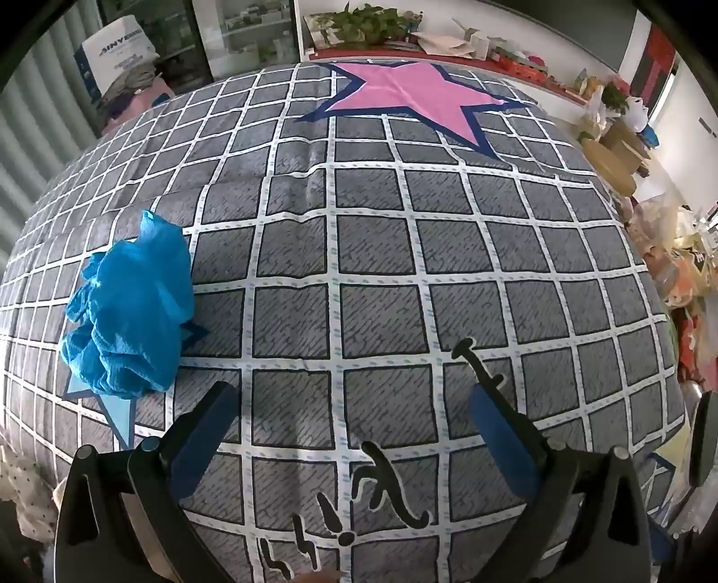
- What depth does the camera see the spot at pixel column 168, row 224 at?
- Roughly 10 centimeters.
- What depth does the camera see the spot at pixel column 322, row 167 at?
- Roughly 16 centimeters.
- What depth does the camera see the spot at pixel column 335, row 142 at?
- Roughly 17 centimeters.
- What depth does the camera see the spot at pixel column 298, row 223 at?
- Roughly 14 centimeters.
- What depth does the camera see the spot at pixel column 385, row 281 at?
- Roughly 13 centimeters.
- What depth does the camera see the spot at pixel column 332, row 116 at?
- Roughly 19 centimeters.
